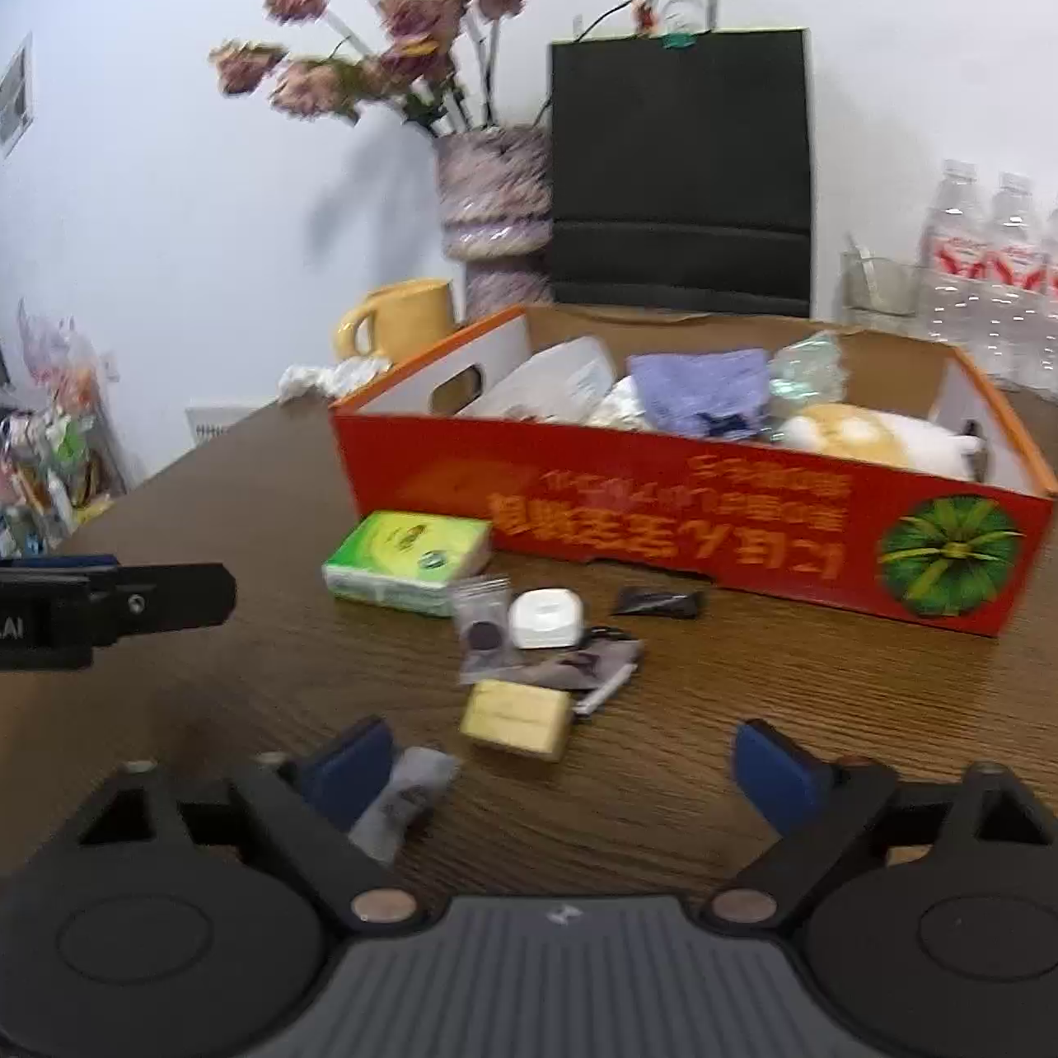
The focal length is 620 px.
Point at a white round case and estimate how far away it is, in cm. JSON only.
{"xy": [546, 618], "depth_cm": 24.2}
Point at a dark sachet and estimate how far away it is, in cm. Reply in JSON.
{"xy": [660, 601], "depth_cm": 25.1}
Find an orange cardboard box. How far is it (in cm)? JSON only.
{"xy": [689, 515], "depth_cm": 24.4}
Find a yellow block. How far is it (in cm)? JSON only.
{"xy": [515, 717], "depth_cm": 19.5}
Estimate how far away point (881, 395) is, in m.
0.381
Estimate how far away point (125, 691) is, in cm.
23.4
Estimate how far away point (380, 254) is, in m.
0.763
